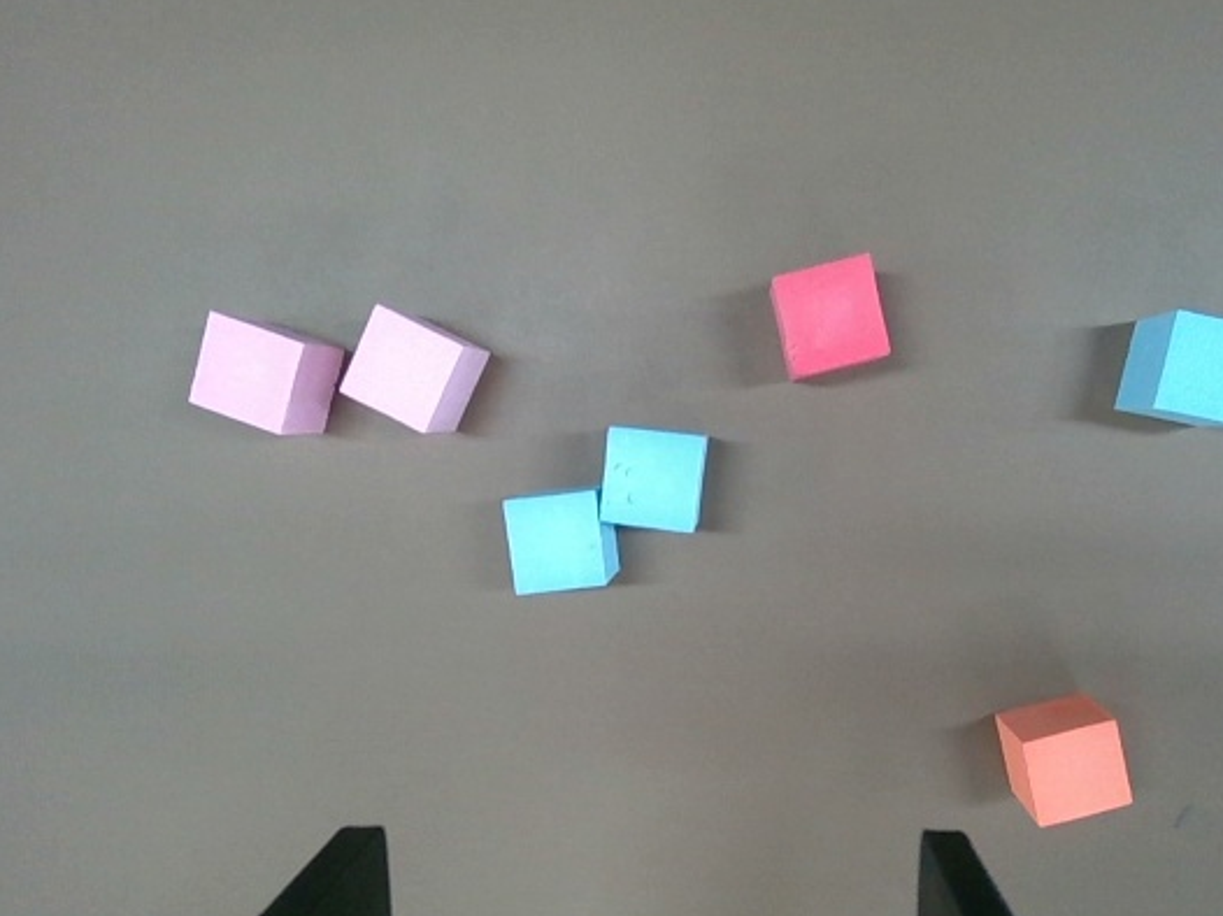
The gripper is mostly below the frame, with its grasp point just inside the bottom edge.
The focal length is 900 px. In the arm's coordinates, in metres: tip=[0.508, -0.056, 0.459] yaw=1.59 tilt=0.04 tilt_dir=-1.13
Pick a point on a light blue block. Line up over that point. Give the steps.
Light blue block: at (652, 468)
Spot straight below the gripper: (720, 561)
Error right in the image ≈ -0.039 m
Error up in the image ≈ 0.068 m
Image right, in the arm's axes = (cos(yaw), sin(yaw)) = (cos(1.59), sin(1.59)) = (-0.019, 1.000)
Image up, in the arm's axes = (-sin(yaw), cos(yaw)) = (-1.000, -0.019)
Move = error right × image right + error up × image up = -0.039 × (-0.019, 1.000) + 0.068 × (-1.000, -0.019) = (-0.067, -0.040) m
Goal = tip + move = (0.508, -0.056) + (-0.067, -0.040) = (0.441, -0.096) m
Distance to move = √((-0.067)² + (-0.040)²) = 0.078 m
Already lined up (within 0.02 m)? 0.078 ≥ 0.02, so no
